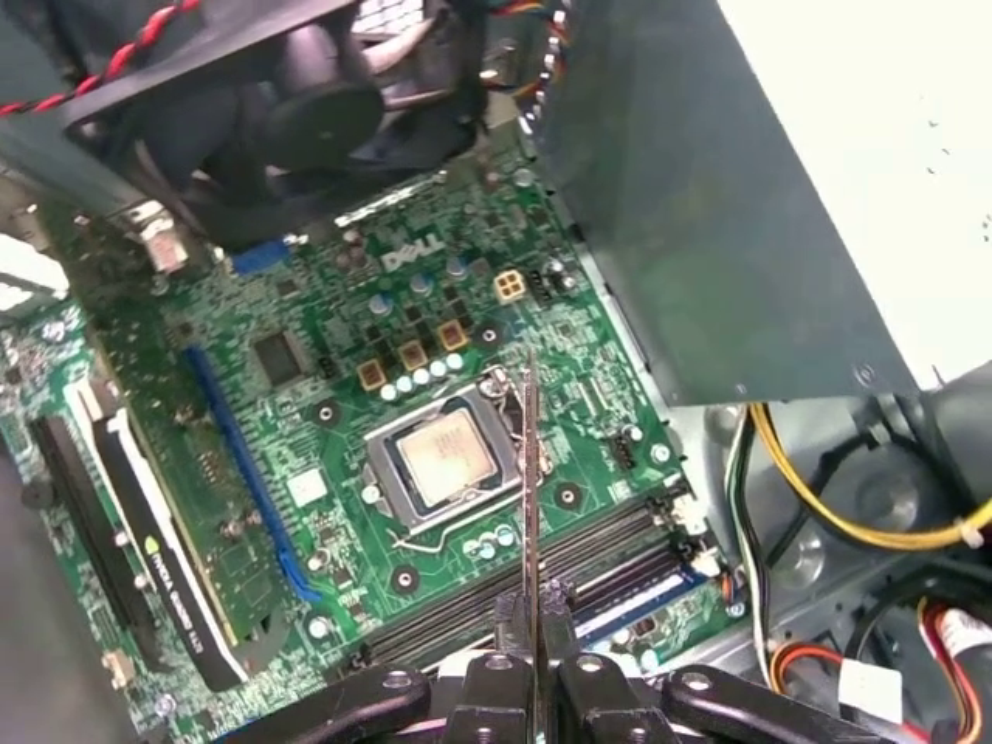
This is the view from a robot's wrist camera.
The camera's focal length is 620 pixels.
Find the depth of the CPU socket. (Unit: cm) Number only.
25.0
Find the depth of the black fan. (Unit: cm) Number only.
15.0
Find the depth of the motherboard. (Unit: cm) Number only.
25.2
Does the CPU socket have a width larger than 3.1 cm? True or false?
True
In the actual world, the black fan at (267,117) is how far from the motherboard at (264,440)? (Unit: cm) Number only.
14.1
